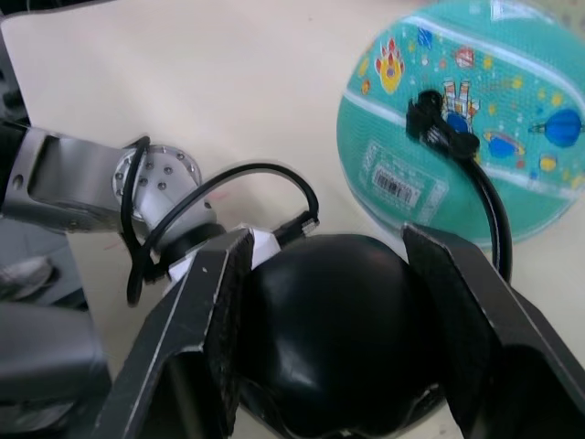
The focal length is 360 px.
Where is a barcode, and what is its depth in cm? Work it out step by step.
Pixel: (387, 182)
Opposite edges: (375, 176), (417, 200)
Apparent span = √((417 - 375)² + (200 - 176)²) = 48 px
Actual span ≈ 3.2 cm
Depth = focal length · actual span / apparent span = 360 · 3.2 / 48 = 24.0 cm
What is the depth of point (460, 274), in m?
0.07
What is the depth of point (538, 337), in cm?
5.7
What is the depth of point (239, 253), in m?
0.08
